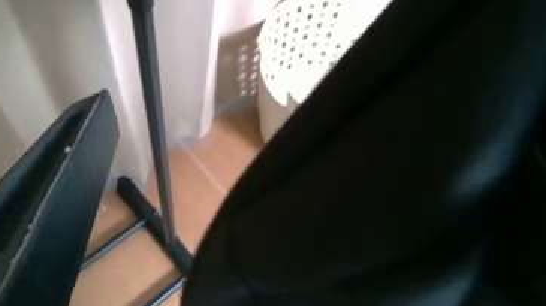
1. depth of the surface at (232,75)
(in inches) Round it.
roughly 45 in
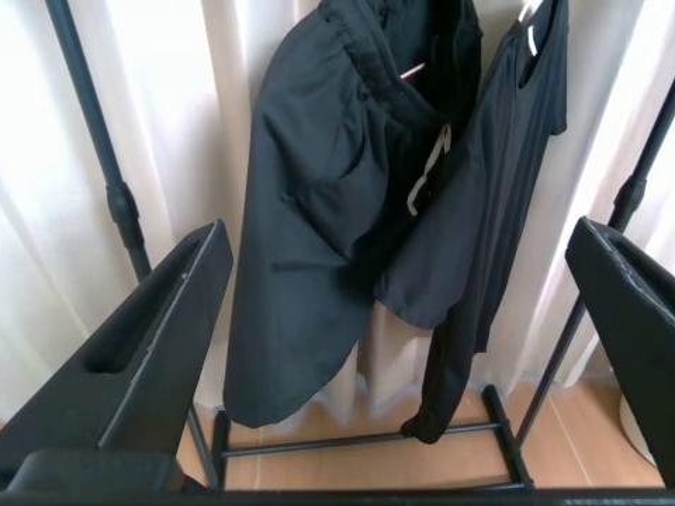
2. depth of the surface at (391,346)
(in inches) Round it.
roughly 44 in
